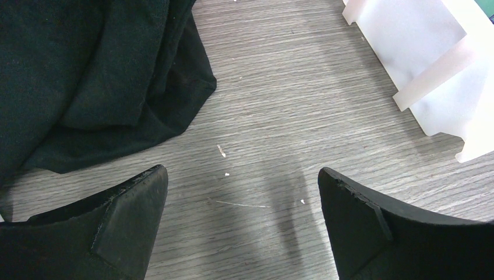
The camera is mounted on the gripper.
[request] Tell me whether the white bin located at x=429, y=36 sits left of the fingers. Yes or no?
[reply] no
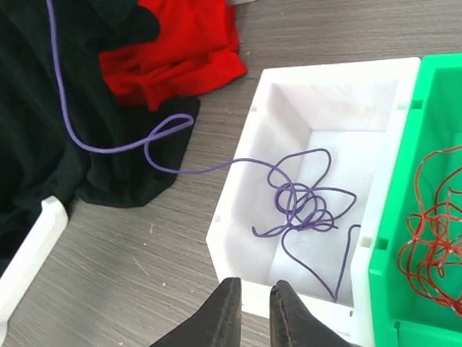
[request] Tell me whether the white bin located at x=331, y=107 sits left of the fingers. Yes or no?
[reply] no
